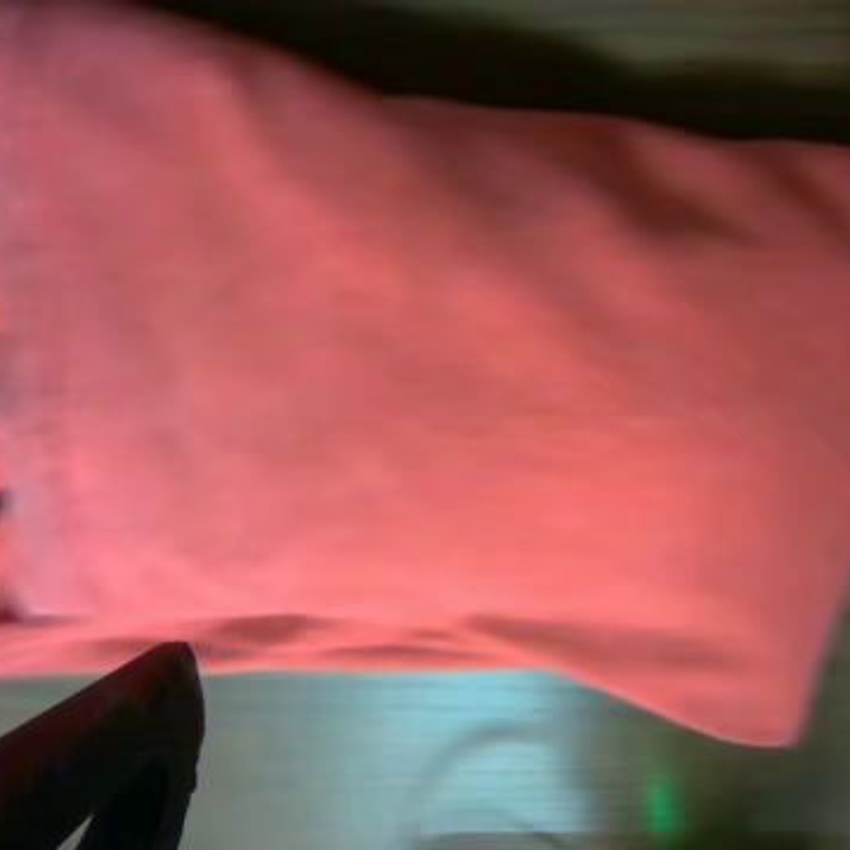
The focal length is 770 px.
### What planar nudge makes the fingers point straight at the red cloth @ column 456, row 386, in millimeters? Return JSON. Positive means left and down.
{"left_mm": 14, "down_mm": -16}

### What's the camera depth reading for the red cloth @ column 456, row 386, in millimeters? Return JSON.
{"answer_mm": 146}

